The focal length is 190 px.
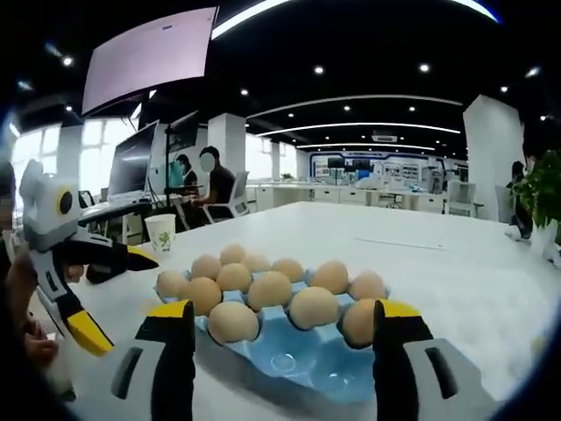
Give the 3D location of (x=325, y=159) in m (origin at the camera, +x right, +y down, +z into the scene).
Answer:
(1.307, -1.811, 5.466)

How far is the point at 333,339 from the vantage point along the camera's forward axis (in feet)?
0.365

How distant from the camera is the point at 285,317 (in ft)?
0.445

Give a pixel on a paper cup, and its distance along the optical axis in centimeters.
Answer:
[160, 232], 31.5 centimeters

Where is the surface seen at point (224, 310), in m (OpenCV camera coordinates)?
(-0.045, 0.071, 0.125)

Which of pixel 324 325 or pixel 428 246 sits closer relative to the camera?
pixel 324 325

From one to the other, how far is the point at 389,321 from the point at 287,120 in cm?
577.8

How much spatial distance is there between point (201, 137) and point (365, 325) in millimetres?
5648

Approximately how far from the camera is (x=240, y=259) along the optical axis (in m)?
0.247

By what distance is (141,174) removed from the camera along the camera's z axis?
43.6cm

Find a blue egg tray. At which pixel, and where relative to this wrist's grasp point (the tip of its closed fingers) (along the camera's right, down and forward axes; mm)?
(307,361), offset (6, 49, -25)

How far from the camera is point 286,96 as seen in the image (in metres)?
3.486

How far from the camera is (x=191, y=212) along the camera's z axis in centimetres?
195.0

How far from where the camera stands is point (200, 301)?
0.144 metres

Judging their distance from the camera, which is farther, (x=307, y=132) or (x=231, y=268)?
(x=307, y=132)

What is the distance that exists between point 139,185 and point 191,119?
4.301 ft

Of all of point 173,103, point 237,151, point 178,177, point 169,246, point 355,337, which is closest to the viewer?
point 355,337

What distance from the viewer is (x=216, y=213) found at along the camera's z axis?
192.5 cm

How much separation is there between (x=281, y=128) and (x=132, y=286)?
5.780 m
